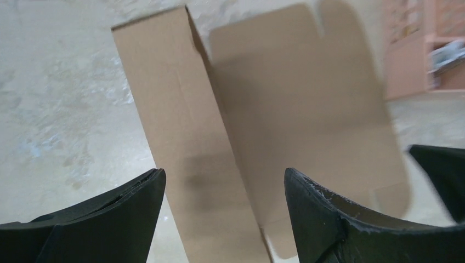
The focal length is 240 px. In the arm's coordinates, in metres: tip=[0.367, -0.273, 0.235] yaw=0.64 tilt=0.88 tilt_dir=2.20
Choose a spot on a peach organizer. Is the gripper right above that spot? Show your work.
Peach organizer: pixel (423, 22)
Going straight down, the gripper lands at: (224, 169)
Offset right in the picture ≈ 0.240 m
Offset up in the picture ≈ 0.170 m
Picture right, in the arm's axes = (cos(yaw), sin(yaw)) = (cos(0.64), sin(0.64)) = (0.802, 0.597)
Picture up, in the arm's axes = (-sin(yaw), cos(yaw)) = (-0.597, 0.802)
Move = offset right * picture right + offset up * picture up = 0.240 * (0.802, 0.597) + 0.170 * (-0.597, 0.802) = (0.091, 0.280) m
Target = tip + move = (0.367, -0.273) + (0.091, 0.280) = (0.458, 0.007) m
Distance to move = sqrt(0.091^2 + 0.280^2) = 0.294 m
Lined up (within 0.02 m)? 0.294 >= 0.02, so no
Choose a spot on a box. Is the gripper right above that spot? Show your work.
Box: pixel (262, 109)
Going straight down, the gripper lands at: (224, 169)
Offset right in the picture ≈ 0.054 m
Offset up in the picture ≈ 0.074 m
Picture right, in the arm's axes = (cos(yaw), sin(yaw)) = (cos(0.64), sin(0.64)) = (0.802, 0.597)
Picture up, in the arm's axes = (-sin(yaw), cos(yaw)) = (-0.597, 0.802)
Move = offset right * picture right + offset up * picture up = 0.054 * (0.802, 0.597) + 0.074 * (-0.597, 0.802) = (-0.001, 0.092) m
Target = tip + move = (0.367, -0.273) + (-0.001, 0.092) = (0.366, -0.181) m
Distance to move = sqrt((-0.001)^2 + 0.092^2) = 0.092 m
Lined up (within 0.02 m)? 0.092 >= 0.02, so no
